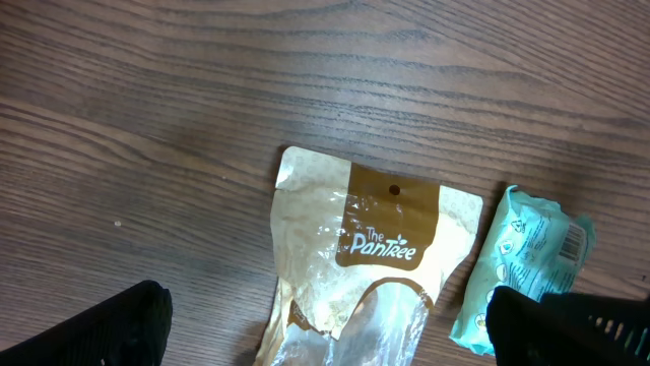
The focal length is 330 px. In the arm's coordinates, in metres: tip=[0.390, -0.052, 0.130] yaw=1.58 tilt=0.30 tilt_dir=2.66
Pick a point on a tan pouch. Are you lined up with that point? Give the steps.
Tan pouch: pixel (373, 229)
Going straight down, the gripper lands at: (298, 206)
Error right in the image ≈ 0.047 m
Error up in the image ≈ -0.015 m
Image right, in the arm's axes = (cos(yaw), sin(yaw)) = (cos(1.58), sin(1.58)) = (-0.009, 1.000)
Image up, in the arm's axes = (-sin(yaw), cos(yaw)) = (-1.000, -0.009)
Move = error right * image right + error up * image up = 0.047 * (-0.009, 1.000) + (-0.015) * (-1.000, -0.009) = (0.015, 0.047) m
Goal = tip + move = (0.390, -0.052) + (0.015, 0.047) = (0.405, -0.005) m
Length of the move = sqrt(0.015^2 + 0.047^2) = 0.049 m
Lined up (within 0.02 m)? 0.049 >= 0.02, so no
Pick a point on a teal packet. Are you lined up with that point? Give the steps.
Teal packet: pixel (540, 243)
Going straight down, the gripper lands at: (298, 206)
Error right in the image ≈ 0.173 m
Error up in the image ≈ -0.034 m
Image right, in the arm's axes = (cos(yaw), sin(yaw)) = (cos(1.58), sin(1.58)) = (-0.009, 1.000)
Image up, in the arm's axes = (-sin(yaw), cos(yaw)) = (-1.000, -0.009)
Move = error right * image right + error up * image up = 0.173 * (-0.009, 1.000) + (-0.034) * (-1.000, -0.009) = (0.032, 0.173) m
Goal = tip + move = (0.390, -0.052) + (0.032, 0.173) = (0.422, 0.121) m
Length of the move = sqrt(0.032^2 + 0.173^2) = 0.176 m
Lined up (within 0.02 m)? 0.176 >= 0.02, so no
